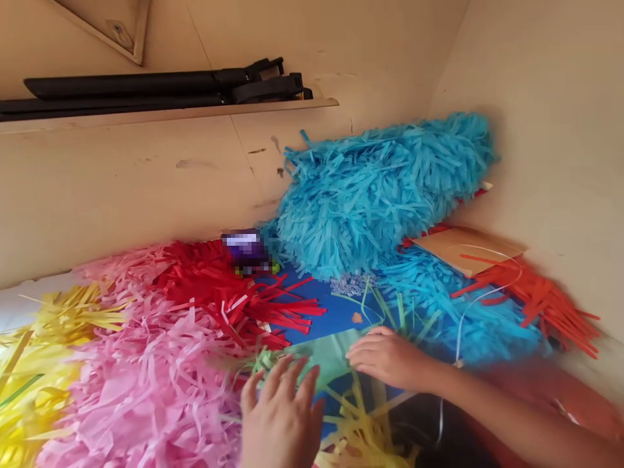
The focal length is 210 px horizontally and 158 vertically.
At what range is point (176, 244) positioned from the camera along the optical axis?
0.56 metres

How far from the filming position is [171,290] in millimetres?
457

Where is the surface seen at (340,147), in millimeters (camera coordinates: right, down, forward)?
(63, -245, 434)

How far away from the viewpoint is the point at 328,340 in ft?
1.27

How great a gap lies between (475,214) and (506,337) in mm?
363

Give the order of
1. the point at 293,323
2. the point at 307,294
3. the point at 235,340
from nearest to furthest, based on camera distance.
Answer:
the point at 235,340
the point at 293,323
the point at 307,294

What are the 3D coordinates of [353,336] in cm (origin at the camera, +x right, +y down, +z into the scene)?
(8.1, 26.3, 39.1)

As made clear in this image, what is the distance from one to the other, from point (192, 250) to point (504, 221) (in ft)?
2.59

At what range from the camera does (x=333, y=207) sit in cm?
48.3

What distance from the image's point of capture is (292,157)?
49.2 centimetres

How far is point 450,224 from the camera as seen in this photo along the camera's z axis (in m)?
0.56

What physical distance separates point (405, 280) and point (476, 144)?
421mm

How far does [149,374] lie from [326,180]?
1.763ft

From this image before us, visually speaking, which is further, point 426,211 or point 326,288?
point 326,288

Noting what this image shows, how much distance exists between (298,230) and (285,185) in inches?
7.23

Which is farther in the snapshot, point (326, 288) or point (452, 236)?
point (452, 236)

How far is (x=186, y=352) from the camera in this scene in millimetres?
331

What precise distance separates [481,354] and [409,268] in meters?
0.23

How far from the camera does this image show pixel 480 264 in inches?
17.25

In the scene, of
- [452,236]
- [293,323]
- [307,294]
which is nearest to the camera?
[293,323]

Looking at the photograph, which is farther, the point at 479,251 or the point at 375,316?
the point at 479,251

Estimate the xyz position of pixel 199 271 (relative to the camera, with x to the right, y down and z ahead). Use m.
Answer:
(-0.241, 0.108, 0.461)

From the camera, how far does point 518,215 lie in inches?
17.39
